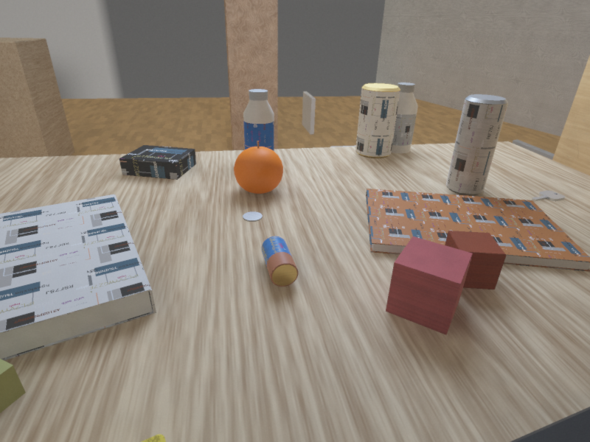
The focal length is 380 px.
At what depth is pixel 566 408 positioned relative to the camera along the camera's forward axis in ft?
0.805

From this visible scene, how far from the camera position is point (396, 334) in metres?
0.300

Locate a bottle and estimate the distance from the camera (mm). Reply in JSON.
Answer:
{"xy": [405, 119], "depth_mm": 690}

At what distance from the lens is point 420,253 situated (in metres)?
0.314

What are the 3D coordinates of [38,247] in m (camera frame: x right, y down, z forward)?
(-0.241, 0.025, 0.355)

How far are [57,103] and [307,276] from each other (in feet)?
8.749

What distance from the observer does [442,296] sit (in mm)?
289

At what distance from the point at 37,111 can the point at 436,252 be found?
2.482m

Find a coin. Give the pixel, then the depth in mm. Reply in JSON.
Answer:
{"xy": [252, 216], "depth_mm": 470}

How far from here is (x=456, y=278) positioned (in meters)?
0.284

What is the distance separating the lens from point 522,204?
49.8cm

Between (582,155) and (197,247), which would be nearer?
(197,247)

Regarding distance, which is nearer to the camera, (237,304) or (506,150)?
(237,304)

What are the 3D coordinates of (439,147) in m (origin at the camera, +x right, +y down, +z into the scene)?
(0.290, -0.147, 0.760)

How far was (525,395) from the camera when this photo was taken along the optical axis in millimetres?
254

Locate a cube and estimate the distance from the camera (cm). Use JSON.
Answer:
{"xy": [481, 258], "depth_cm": 33.9}

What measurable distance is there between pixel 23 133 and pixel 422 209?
243.5 cm

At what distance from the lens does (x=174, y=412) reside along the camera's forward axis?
237 mm

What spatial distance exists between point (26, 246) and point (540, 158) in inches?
32.02

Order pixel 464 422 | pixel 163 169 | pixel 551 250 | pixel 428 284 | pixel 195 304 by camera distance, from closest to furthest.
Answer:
pixel 464 422 → pixel 428 284 → pixel 195 304 → pixel 551 250 → pixel 163 169

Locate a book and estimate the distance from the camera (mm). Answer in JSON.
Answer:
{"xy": [471, 214], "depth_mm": 469}
